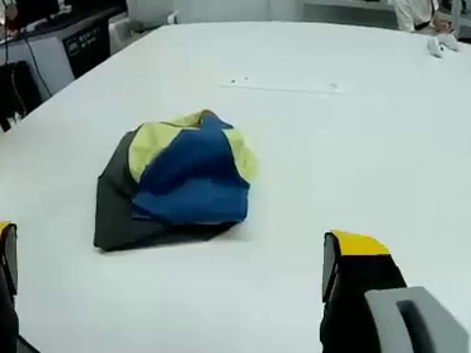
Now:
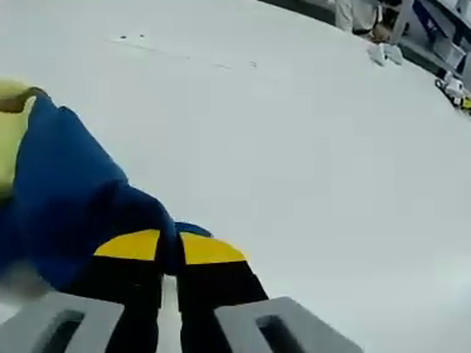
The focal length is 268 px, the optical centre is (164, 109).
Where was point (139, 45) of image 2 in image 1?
[246, 85]
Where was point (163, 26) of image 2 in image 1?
[258, 66]
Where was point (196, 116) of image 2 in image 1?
[300, 131]
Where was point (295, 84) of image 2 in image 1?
[367, 94]
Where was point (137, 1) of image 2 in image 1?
[230, 47]
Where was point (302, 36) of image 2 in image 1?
[369, 49]
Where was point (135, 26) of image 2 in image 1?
[235, 68]
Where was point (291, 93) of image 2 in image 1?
[364, 102]
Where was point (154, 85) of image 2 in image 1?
[266, 114]
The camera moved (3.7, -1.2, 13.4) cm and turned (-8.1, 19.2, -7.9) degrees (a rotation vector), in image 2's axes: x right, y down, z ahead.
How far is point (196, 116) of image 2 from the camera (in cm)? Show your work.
In image 1: (300, 131)
Lens distortion: too large to triangulate
Depth ≈ 30.5 cm
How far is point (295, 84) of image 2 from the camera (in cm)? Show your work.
In image 1: (367, 94)
Lens distortion: too large to triangulate
Depth ≈ 40.4 cm
